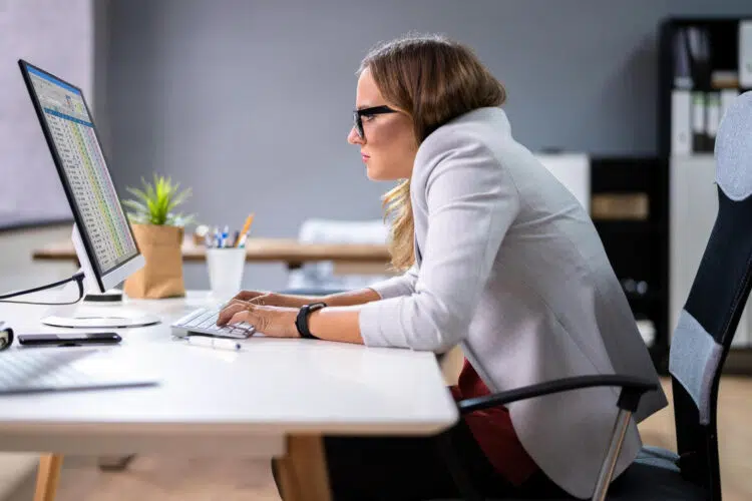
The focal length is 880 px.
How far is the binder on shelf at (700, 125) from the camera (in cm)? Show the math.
Opposite edges: (698, 90), (699, 153)
Real size across the view ≈ 33.2 cm
Size in the image = sqrt((699 - 698)^2 + (153 - 90)^2) = 63 px
Distance from the camera = focal length * real size / size in the image = 880 * 33.2 / 63 = 463.7 cm
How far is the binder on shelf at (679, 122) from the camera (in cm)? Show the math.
Opposite edges: (681, 89), (681, 156)
Real size across the view ≈ 35.1 cm
Size in the image = 156 - 89 = 67 px
Distance from the camera = focal length * real size / size in the image = 880 * 35.1 / 67 = 461.0 cm
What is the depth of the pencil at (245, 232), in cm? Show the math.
Opposite edges: (251, 213), (239, 247)
Real size across the view ≈ 8.6 cm
Size in the image = sqrt((251 - 239)^2 + (247 - 213)^2) = 36 px
Distance from the camera = focal length * real size / size in the image = 880 * 8.6 / 36 = 210.2 cm
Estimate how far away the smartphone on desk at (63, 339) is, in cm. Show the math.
Opposite edges: (17, 340), (122, 338)
Real size across the view ≈ 16.3 cm
Size in the image = sqrt((122 - 17)^2 + (340 - 338)^2) = 105 px
Distance from the camera = focal length * real size / size in the image = 880 * 16.3 / 105 = 136.6 cm
